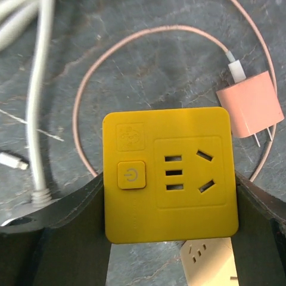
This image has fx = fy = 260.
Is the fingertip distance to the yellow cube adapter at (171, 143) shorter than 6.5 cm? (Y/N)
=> Y
